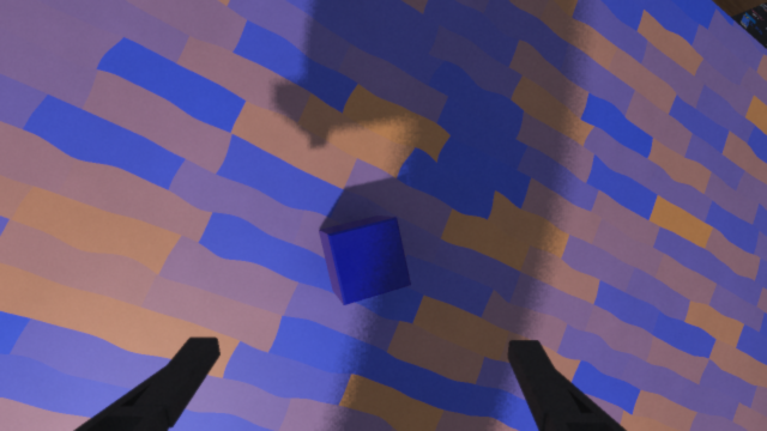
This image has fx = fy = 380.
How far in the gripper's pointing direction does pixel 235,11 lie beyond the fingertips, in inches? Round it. 6 inches or so.
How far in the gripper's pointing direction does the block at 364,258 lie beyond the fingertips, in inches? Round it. 4 inches or so.
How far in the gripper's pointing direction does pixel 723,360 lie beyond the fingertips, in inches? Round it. 9 inches or so.
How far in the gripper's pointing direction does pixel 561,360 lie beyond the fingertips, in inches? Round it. 7 inches or so.
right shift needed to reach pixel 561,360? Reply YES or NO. YES.
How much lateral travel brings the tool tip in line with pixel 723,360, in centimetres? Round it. Should be 34 centimetres right.
